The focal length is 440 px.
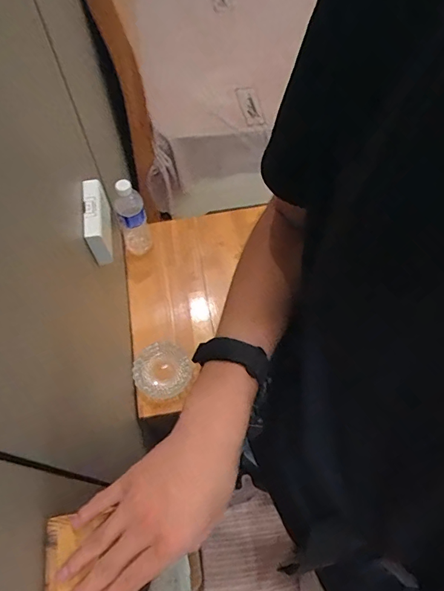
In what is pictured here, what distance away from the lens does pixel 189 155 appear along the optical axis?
1.390 meters

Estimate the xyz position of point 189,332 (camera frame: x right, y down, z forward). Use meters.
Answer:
(-0.077, 0.089, 1.046)

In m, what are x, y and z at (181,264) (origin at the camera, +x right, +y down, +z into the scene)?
(-0.102, -0.076, 1.099)

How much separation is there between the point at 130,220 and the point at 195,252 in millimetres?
192

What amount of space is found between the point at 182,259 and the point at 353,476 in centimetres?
83.5

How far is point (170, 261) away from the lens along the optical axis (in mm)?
1097

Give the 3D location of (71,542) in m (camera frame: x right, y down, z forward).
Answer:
(-0.128, 0.211, 0.375)

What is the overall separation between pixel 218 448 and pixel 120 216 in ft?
2.543

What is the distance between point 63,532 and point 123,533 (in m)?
0.065

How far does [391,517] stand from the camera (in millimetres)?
294

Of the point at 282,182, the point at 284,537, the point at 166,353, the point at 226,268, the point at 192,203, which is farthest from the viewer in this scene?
the point at 192,203

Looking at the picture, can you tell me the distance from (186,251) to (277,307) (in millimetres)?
742

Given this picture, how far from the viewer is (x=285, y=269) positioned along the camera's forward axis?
0.392m

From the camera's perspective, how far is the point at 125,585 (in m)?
0.344

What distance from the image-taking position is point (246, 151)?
58.87 inches

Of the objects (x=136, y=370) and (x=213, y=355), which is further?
(x=136, y=370)

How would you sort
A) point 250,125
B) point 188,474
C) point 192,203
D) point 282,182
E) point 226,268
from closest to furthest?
point 188,474, point 282,182, point 226,268, point 250,125, point 192,203

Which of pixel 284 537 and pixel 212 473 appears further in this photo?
pixel 284 537

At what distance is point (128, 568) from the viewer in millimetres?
346

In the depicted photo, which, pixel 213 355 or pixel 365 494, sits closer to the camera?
pixel 365 494

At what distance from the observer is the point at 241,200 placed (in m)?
1.721

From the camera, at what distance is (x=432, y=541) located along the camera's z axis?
268 millimetres

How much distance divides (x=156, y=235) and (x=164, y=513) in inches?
33.34
